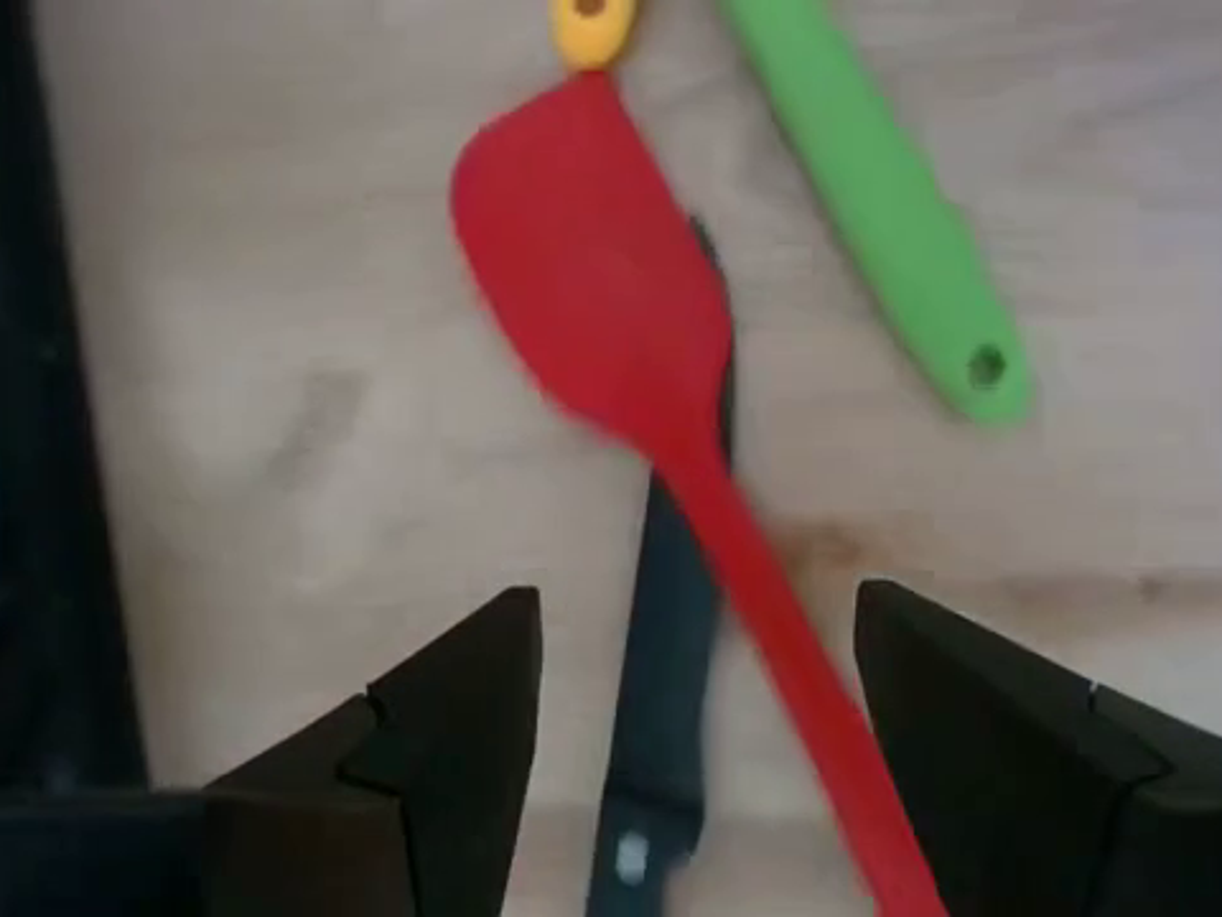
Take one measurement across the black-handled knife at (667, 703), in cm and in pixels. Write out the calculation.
Physical size ≈ 1.6 cm
Opposite edges: (619, 696), (700, 708)
Apparent size = sqrt((700 - 619)^2 + (708 - 696)^2) = 82 px
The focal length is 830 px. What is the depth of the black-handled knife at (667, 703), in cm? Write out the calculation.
Depth = focal length * physical size / apparent size = 830 * 1.6 / 82 = 16.2 cm
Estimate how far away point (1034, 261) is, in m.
0.139
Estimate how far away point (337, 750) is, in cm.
6.4
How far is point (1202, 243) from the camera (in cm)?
13.3
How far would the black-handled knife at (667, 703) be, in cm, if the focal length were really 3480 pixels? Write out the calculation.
Depth = focal length * physical size / apparent size = 3480 * 1.6 / 82 = 67.9 cm
